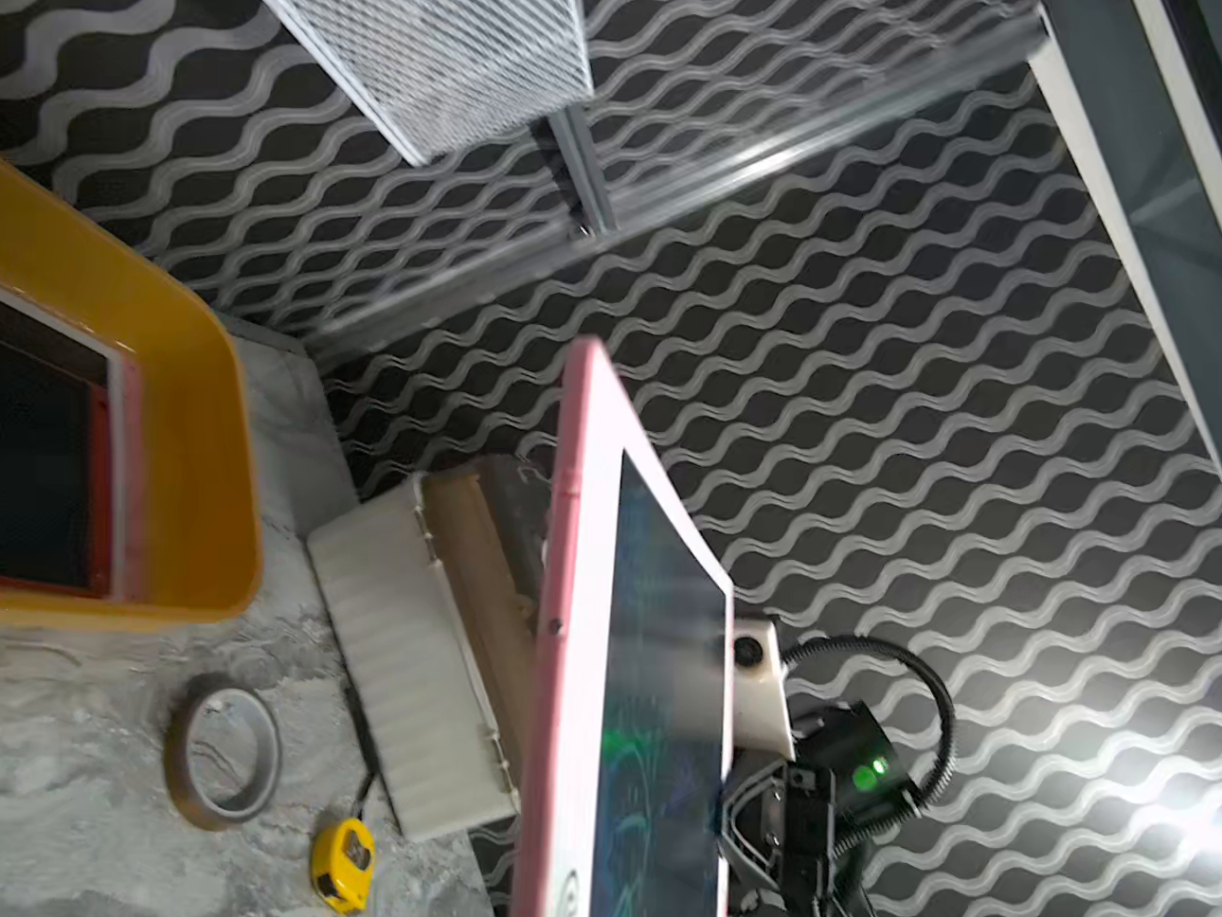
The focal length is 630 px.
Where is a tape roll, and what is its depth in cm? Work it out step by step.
Location: (209, 812)
Edges: (165, 769), (280, 746)
Size in the image = √((280 - 165)² + (769 - 746)²) = 117 px
Real size ≈ 8.3 cm
Depth = focal length × real size / size in the image = 630 × 8.3 / 117 = 44.7 cm
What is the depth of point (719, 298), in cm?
76.2
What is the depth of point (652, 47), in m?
0.57
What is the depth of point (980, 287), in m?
0.73
